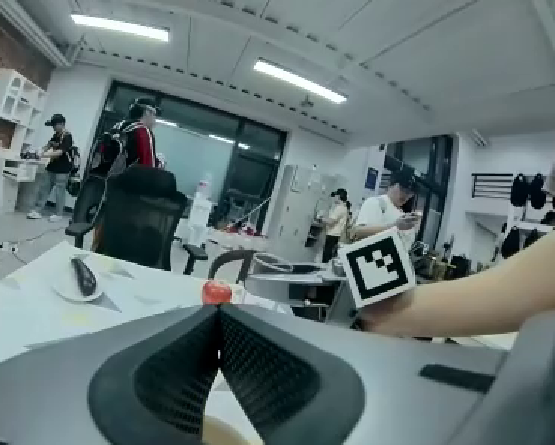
* **point (x=194, y=105) distance to camera (m):** 3.62
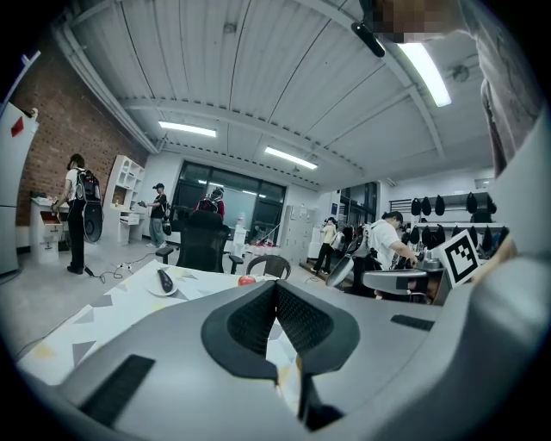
* **point (x=195, y=140) distance to camera (m):** 2.87
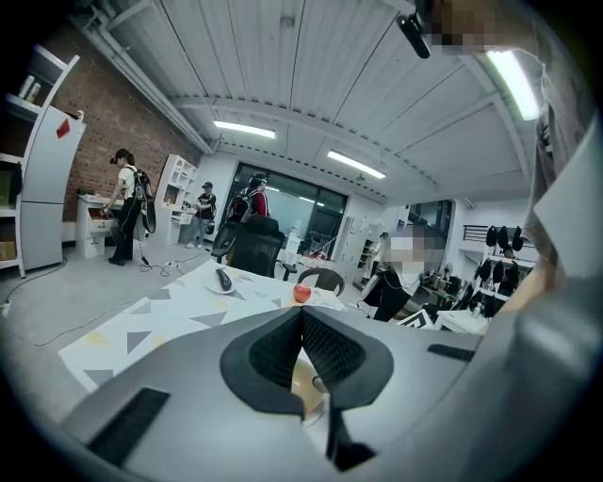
* **point (x=187, y=195) distance to camera (m):** 3.11
